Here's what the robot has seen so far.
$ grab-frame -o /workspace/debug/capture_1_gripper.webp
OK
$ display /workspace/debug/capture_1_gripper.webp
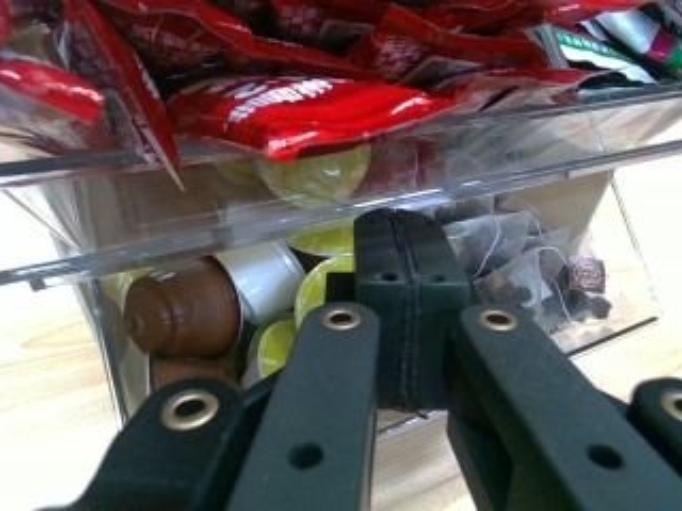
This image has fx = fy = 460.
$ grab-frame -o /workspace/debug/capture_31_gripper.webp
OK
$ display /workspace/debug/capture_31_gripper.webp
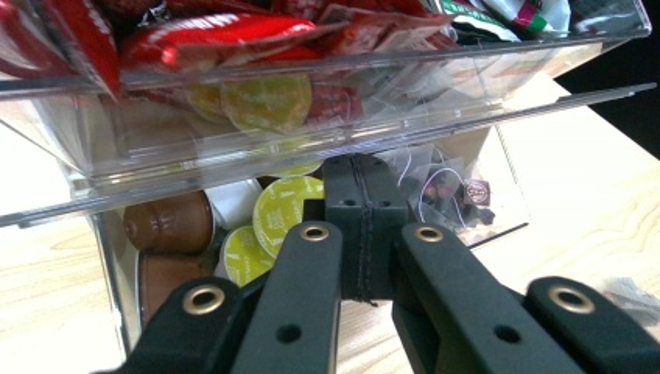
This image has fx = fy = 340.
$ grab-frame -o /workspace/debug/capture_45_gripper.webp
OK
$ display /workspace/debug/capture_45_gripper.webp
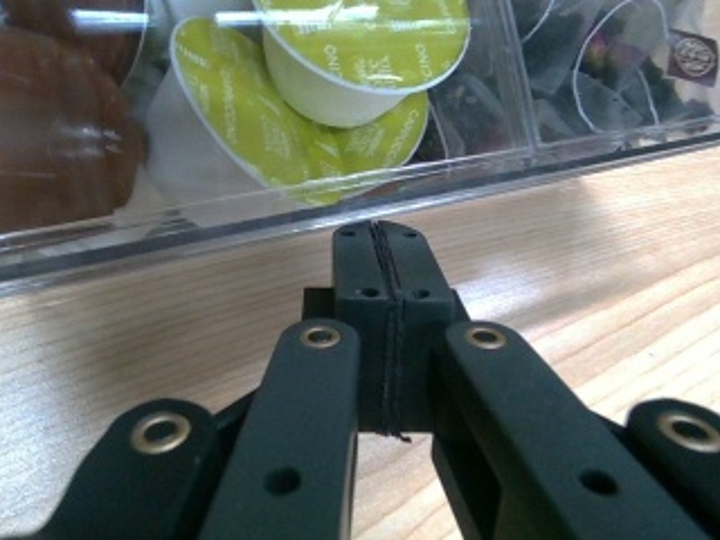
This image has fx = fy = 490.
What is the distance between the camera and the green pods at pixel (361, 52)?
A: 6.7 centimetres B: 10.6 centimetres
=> B: 10.6 centimetres
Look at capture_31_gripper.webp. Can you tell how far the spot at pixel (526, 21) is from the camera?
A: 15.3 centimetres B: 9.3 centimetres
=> A: 15.3 centimetres
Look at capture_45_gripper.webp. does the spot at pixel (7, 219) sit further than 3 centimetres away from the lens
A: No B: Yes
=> B: Yes
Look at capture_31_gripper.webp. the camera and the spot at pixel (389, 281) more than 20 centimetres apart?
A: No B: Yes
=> A: No
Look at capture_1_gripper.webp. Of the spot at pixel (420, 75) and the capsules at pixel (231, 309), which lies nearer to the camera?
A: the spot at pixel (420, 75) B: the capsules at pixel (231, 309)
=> A: the spot at pixel (420, 75)
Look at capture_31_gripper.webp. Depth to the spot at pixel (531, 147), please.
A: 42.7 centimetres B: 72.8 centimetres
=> A: 42.7 centimetres
